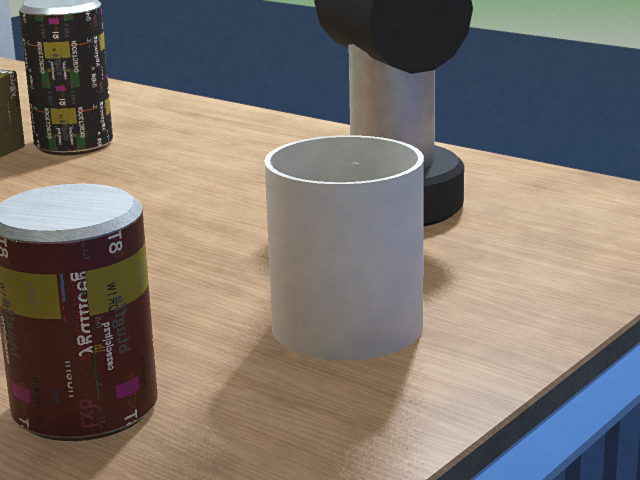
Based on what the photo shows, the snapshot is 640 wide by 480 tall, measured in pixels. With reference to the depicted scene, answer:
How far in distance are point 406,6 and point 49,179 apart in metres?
0.335

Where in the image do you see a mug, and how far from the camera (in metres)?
[345, 245], 0.676 metres

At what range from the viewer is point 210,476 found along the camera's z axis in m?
0.594

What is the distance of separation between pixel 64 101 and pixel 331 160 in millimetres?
370

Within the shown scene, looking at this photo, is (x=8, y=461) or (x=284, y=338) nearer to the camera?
(x=8, y=461)

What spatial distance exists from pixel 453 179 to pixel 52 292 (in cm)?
37.0

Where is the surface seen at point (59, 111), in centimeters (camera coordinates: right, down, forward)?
(-21.1, -10.4, 104.4)

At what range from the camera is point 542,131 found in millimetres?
4347

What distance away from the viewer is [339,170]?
74.9 cm

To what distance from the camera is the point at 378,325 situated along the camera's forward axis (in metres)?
0.697

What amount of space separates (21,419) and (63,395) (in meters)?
0.032

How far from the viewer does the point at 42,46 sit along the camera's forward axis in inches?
40.43

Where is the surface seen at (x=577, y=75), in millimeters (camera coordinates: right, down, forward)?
(1008, -644, 5038)

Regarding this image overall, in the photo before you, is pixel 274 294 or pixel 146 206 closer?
pixel 274 294

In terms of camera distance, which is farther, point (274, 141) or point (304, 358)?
point (274, 141)

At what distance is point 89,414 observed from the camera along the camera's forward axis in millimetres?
618

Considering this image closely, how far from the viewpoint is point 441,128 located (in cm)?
441.1

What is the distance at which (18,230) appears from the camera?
0.590m
